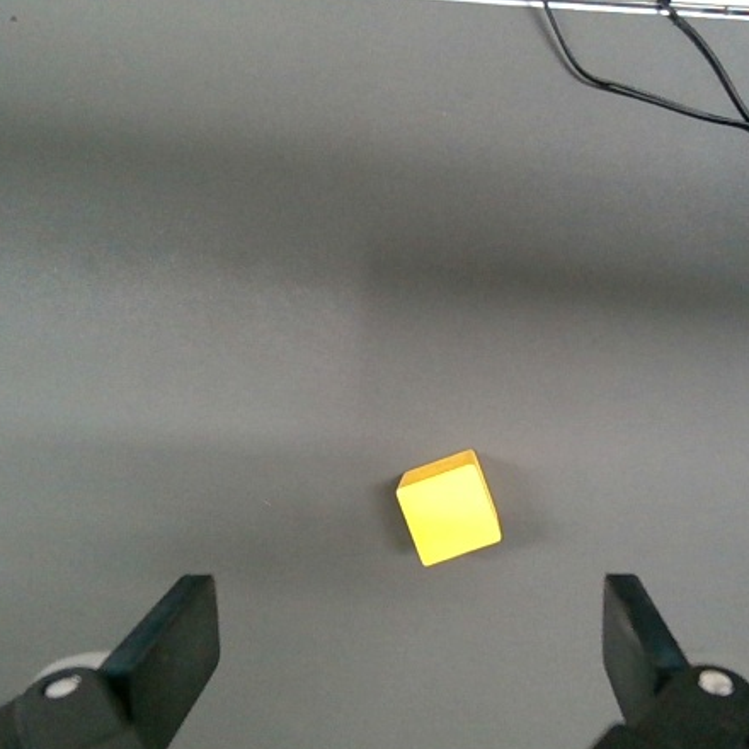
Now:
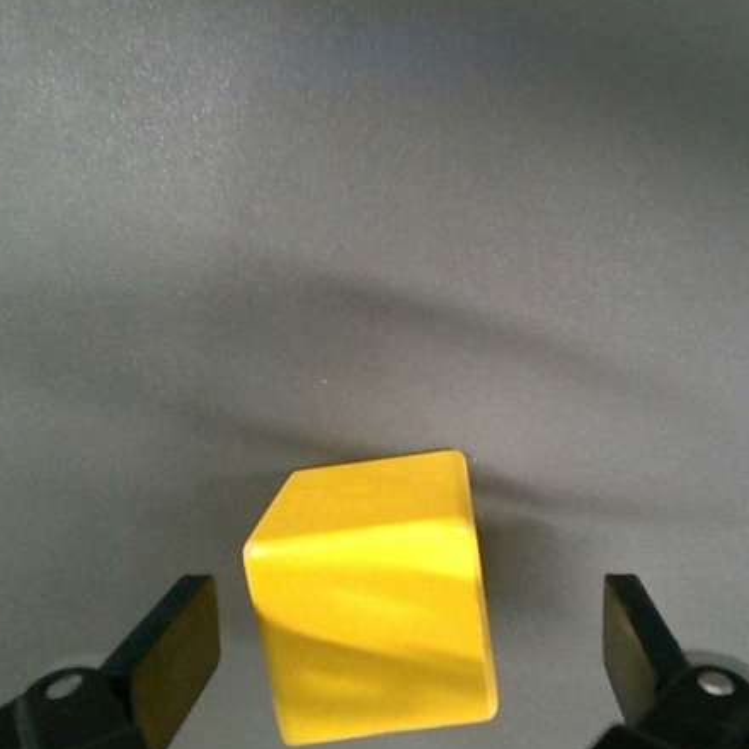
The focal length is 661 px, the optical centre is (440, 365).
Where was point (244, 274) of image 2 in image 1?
[365, 396]
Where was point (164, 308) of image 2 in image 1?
[335, 417]
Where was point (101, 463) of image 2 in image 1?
[320, 486]
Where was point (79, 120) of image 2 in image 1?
[291, 350]
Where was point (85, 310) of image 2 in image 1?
[304, 424]
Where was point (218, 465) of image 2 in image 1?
[368, 477]
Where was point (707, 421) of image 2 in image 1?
[569, 416]
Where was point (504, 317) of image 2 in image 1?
[472, 391]
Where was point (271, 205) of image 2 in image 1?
[370, 367]
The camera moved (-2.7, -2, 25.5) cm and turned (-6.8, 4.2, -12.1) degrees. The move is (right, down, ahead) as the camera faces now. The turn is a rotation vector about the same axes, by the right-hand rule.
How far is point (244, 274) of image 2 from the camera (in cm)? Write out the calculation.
In image 1: (365, 396)
Lens distortion: small
Without the rotation = (365, 396) rotated by (6.8, -4.2, 12.1) degrees = (319, 296)
Parallax in x = 319 - 244 = 75 px
Pixels from centre = 319 - 440 = -121 px
Depth = (focal length * move right - pixels from centre * move ahead) / parallax = (661 * (-2.7) - (-121) * 25.5) / 75 = (-1784.7 - (-3085.5)) / 75 = 1300.8 / 75 = 17.3 cm
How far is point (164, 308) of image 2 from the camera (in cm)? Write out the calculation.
In image 1: (335, 417)
Lens distortion: small
Without the rotation = (335, 417) rotated by (6.8, -4.2, 12.1) degrees = (285, 311)
Parallax in x = 285 - 164 = 121 px
Pixels from centre = 285 - 440 = -155 px
Depth = (focal length * move right - pixels from centre * move ahead) / parallax = (661 * (-2.7) - (-155) * 25.5) / 121 = (-1784.7 - (-3952.5)) / 121 = 2167.8 / 121 = 17.9 cm
